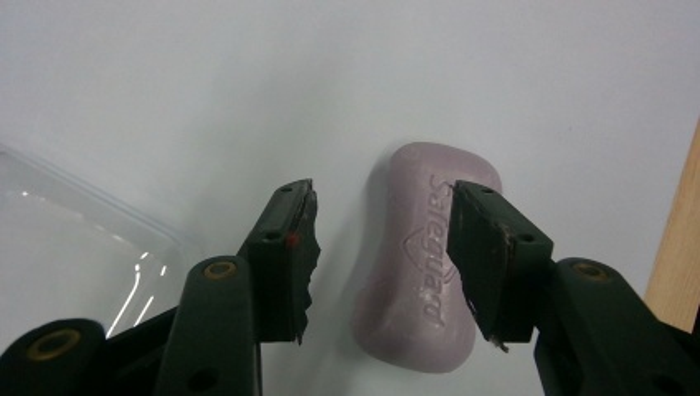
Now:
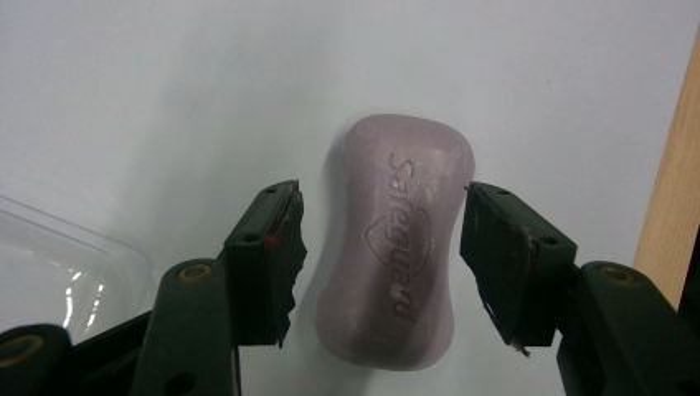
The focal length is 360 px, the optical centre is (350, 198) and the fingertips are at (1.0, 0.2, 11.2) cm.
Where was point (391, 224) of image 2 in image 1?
[427, 235]
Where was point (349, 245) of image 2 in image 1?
[388, 250]
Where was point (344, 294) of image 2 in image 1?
[378, 295]
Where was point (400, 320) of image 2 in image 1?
[429, 323]
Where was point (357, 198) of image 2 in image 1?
[398, 211]
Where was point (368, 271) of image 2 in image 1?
[403, 275]
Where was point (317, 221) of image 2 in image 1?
[358, 230]
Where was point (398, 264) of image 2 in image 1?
[432, 271]
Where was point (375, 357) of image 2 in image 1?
[404, 356]
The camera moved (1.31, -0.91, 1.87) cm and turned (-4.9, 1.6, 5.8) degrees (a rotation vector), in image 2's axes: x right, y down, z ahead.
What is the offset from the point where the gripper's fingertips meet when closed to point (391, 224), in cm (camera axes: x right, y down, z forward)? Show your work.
Same point in image 1: (427, 235)
Lens distortion: small
Without the rotation = (427, 235) rotated by (4.9, -1.6, -5.8) degrees = (418, 197)
Shift in x = 418 − 391 = 27 px
Pixels from centre = 418 − 350 = 68 px
Depth = (focal length × move right − pixels from centre × move ahead) / shift = (360 × 1.31 − 68 × 1.87) / 27 = (471.6 − 127.16) / 27 = 344.44 / 27 = 12.8 cm
Right of the camera = (x − centre x) × depth / focal length = (391 − 350) × 12.8 / 360 = 1.5 cm
Down from the camera = (y − centre y) × depth / focal length = (224 − 198) × 12.8 / 360 = 0.9 cm
From the fingertips = (right, down, depth) − fingertips = (1.5, 0.9, 12.8) − (1.0, 0.2, 11.2) = (0.5, 0.7, 1.6) cm
Between the fingers? maybe
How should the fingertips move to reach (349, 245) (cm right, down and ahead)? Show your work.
Same point in image 1: (388, 250)
Lens distortion: small
Without the rotation = (388, 250) rotated by (4.9, -1.6, -5.8) degrees = (381, 215)
Shift in x = 381 − 349 = 32 px
Pixels from centre = 381 − 350 = 31 px
Depth = (focal length × move right − pixels from centre × move ahead) / shift = (360 × 1.31 − 31 × 1.87) / 32 = (471.6 − 57.97) / 32 = 413.63 / 32 = 12.9 cm
Right of the camera = (x − centre x) × depth / focal length = (349 − 350) × 12.9 / 360 = 0.0 cm
Down from the camera = (y − centre y) × depth / focal length = (245 − 198) × 12.9 / 360 = 1.7 cm
From the fingertips = (right, down, depth) − fingertips = (0.0, 1.7, 12.9) − (1.0, 0.2, 11.2) = (-1.0, 1.5, 1.7) cm
Between the fingers? no
